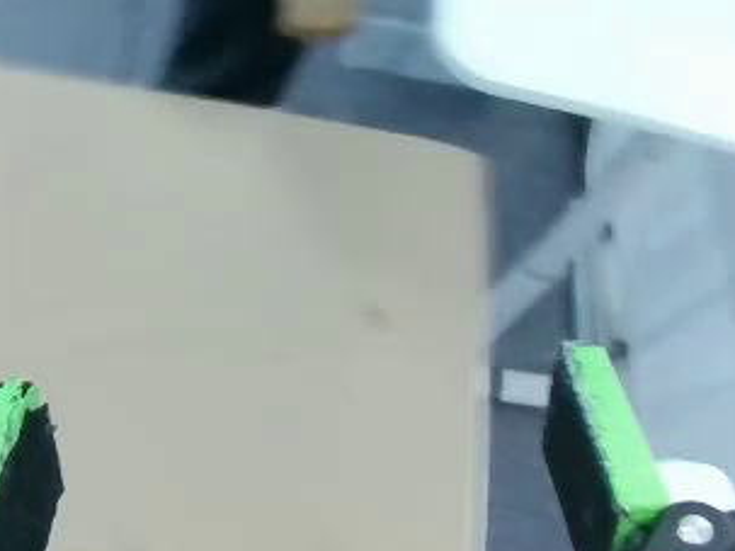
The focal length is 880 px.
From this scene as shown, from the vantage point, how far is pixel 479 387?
54.6 cm

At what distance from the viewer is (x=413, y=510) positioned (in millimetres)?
496

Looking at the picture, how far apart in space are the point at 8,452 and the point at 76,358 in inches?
16.16

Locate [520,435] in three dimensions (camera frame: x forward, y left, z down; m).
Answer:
(1.571, -0.280, 0.288)

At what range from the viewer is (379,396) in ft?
1.739

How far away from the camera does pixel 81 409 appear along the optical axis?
485mm

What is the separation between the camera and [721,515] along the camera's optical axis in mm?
95

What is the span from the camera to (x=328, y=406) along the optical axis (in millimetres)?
519

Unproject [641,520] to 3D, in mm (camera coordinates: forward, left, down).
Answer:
(100, -33, 29)

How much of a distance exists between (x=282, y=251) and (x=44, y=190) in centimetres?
16.3

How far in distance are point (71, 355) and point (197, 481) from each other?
10.7cm

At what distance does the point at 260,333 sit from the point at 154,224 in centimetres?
10.3

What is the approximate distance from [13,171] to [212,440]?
231 millimetres

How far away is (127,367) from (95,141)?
0.174 metres

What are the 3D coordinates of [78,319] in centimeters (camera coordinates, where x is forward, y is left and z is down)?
(51.3, 17.2, 2.8)

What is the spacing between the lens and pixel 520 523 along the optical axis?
149.3cm

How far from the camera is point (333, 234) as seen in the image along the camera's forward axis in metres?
0.583

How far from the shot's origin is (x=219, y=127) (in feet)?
2.009
